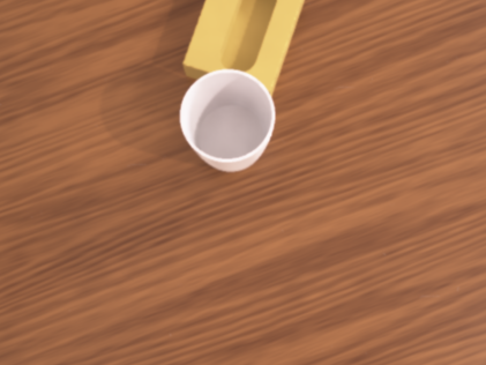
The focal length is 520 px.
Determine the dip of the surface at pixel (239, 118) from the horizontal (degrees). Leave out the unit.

0

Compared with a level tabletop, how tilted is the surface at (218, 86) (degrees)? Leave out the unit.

85

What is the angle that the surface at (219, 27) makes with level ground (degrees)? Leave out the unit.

0

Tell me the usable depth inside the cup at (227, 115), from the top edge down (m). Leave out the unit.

0.051

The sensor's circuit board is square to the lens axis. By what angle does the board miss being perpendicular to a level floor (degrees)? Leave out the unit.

79

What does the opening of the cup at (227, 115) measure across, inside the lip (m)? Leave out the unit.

0.058

